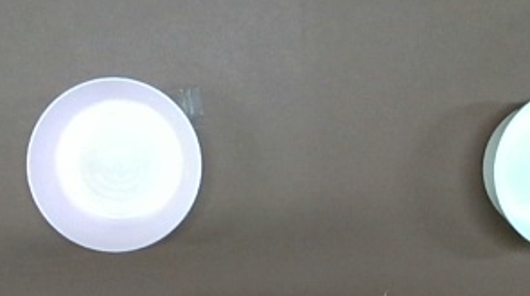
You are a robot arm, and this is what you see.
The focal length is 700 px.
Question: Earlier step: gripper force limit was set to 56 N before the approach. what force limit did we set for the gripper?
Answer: 56 N

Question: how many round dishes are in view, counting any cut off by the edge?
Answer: There are two round dishes in view.

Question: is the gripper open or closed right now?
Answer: Can't tell, gripper not in view

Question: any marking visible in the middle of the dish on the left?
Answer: Yes, it has faint concentric rings near its centre.

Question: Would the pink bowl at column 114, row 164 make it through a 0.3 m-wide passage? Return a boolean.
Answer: true

